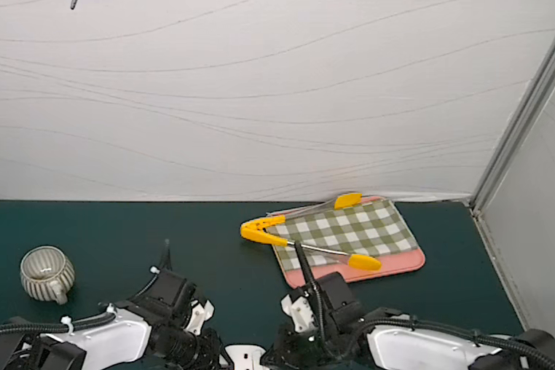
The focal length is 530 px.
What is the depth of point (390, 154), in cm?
118.8
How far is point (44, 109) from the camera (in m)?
1.063
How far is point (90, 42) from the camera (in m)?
0.955
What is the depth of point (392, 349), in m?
0.653
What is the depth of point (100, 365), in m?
0.616
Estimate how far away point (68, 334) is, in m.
0.568
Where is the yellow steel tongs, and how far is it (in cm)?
(253, 229), 115.3 cm
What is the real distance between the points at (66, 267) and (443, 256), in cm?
79.2
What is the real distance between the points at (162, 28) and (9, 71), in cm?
31.0
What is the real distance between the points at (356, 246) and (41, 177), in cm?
71.7
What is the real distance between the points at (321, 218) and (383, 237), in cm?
14.0
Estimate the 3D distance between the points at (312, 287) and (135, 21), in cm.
55.8
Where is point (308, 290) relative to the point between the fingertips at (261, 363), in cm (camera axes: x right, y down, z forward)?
5.5, -13.8, -14.5
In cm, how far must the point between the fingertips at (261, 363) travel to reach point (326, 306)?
21.5
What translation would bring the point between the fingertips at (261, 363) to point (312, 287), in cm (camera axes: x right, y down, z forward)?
6.1, -14.4, -15.1
